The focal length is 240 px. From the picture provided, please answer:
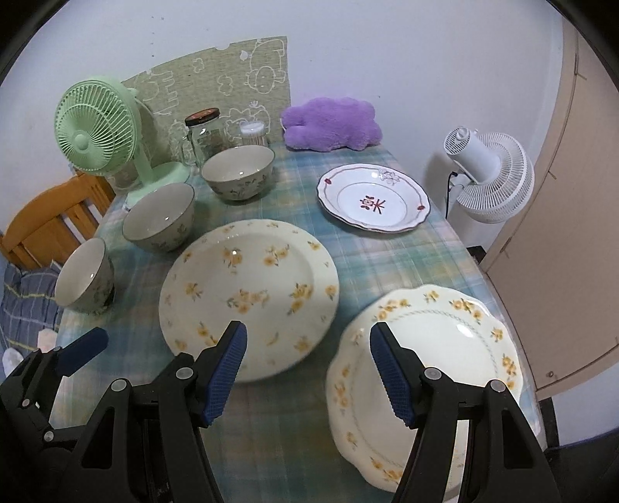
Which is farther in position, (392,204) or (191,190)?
(392,204)

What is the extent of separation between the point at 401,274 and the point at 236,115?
1.659 feet

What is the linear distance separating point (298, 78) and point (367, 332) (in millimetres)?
543

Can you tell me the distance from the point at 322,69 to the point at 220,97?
24.6 centimetres

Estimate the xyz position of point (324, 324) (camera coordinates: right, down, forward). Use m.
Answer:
(0.016, 0.055, 0.218)

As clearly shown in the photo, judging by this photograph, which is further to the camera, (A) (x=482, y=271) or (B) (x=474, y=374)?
(A) (x=482, y=271)

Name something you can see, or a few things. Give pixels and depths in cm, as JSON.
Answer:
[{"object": "scalloped plate", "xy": [445, 342], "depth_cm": 21.0}]

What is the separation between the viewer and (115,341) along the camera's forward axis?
236mm

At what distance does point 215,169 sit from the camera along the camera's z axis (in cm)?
37.0

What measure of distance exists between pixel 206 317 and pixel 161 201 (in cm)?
21.9

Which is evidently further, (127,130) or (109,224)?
(109,224)

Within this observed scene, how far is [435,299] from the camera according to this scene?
23.1 centimetres

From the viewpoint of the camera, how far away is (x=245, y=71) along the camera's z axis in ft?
1.274

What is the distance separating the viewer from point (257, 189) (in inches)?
14.07

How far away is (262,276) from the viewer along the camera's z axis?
28.8 cm

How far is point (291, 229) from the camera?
298 millimetres

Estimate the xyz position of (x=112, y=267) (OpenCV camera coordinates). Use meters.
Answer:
(-0.289, 0.005, 0.264)

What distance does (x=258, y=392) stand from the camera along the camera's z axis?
0.209 metres
